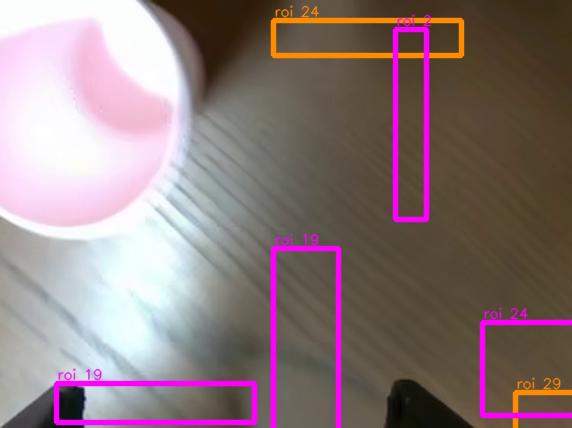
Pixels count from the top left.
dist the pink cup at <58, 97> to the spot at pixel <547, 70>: 19 cm
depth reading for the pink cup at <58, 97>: 23 cm
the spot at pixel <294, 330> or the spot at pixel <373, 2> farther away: the spot at pixel <294, 330>
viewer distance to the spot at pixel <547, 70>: 23 cm
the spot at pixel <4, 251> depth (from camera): 26 cm
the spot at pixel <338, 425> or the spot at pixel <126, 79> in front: the spot at pixel <126, 79>
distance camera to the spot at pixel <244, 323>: 27 cm
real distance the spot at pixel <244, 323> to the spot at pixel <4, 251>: 12 cm
